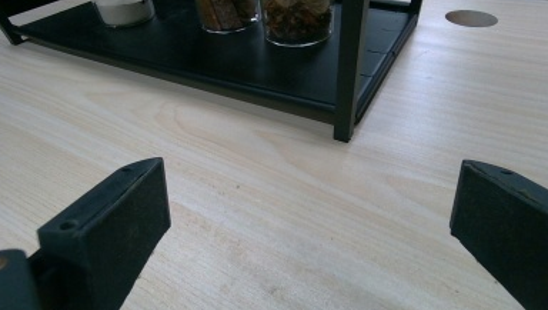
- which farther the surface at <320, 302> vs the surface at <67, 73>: the surface at <67, 73>
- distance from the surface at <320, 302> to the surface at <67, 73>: 29.7 centimetres
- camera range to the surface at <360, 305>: 12.3 centimetres
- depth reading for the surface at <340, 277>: 13.1 centimetres
